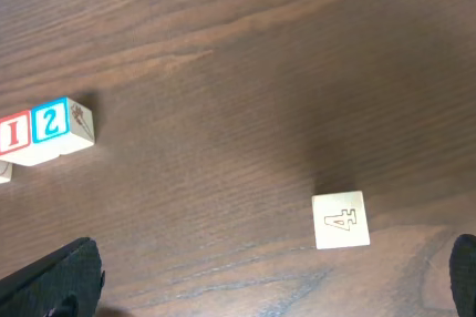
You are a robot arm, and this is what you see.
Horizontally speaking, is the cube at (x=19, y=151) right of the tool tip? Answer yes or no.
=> no
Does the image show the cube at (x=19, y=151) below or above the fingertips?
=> In the image, the cube at (x=19, y=151) is above the fingertips.
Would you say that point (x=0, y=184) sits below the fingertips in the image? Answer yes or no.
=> No.
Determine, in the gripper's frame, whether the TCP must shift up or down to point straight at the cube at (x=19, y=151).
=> Move down.
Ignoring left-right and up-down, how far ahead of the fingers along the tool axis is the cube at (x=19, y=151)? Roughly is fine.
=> Looks like 6 inches.
